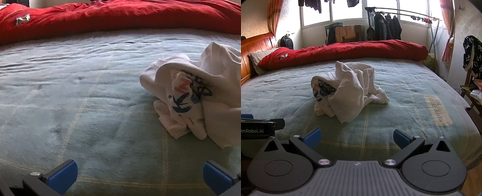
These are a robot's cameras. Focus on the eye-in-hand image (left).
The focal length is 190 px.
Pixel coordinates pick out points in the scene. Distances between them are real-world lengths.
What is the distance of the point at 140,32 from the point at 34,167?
68.3 centimetres

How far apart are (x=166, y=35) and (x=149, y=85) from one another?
1.582ft

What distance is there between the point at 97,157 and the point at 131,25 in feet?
2.299

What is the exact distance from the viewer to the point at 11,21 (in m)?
0.920

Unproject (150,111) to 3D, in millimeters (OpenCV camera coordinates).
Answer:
(54, 23, 348)

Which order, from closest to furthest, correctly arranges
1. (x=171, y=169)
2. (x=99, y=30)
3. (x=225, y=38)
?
(x=171, y=169)
(x=225, y=38)
(x=99, y=30)

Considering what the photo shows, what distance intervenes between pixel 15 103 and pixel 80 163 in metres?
0.253

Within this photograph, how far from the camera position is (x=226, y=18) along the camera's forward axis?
78.4cm

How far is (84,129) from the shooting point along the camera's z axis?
320 mm

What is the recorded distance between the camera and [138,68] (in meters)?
0.488

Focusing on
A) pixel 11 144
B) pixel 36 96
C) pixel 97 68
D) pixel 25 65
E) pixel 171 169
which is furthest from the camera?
pixel 25 65

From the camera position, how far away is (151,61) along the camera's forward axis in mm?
521

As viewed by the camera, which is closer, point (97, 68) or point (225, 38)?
point (97, 68)

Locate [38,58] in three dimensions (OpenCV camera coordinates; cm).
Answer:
(-29.4, -14.5, 64.2)

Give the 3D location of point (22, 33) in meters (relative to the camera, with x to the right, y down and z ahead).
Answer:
(-0.515, -0.346, 0.880)

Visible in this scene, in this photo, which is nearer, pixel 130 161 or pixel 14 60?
pixel 130 161

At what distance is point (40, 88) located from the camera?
0.451m

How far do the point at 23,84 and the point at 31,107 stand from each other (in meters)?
0.129

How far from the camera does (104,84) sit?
438mm

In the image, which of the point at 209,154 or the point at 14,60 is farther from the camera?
the point at 14,60

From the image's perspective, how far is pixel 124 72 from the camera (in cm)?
47.5

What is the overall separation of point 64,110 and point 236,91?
0.985ft

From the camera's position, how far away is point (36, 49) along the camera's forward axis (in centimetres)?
73.9
